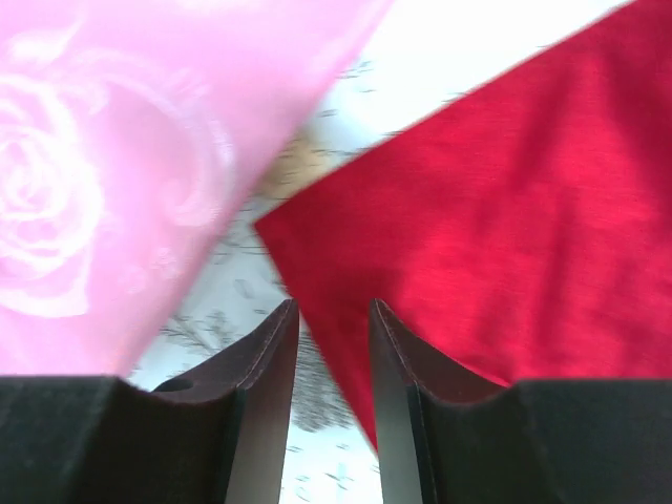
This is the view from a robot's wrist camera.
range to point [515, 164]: 15 cm
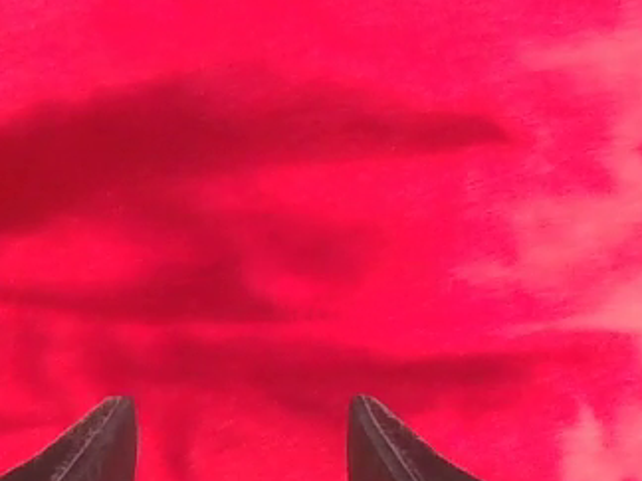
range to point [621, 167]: 17 cm
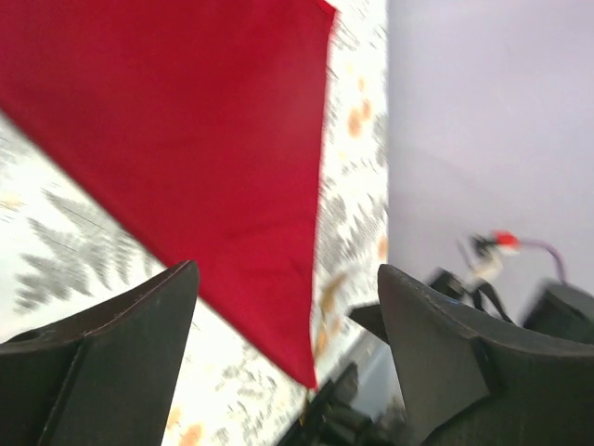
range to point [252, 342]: 37 cm
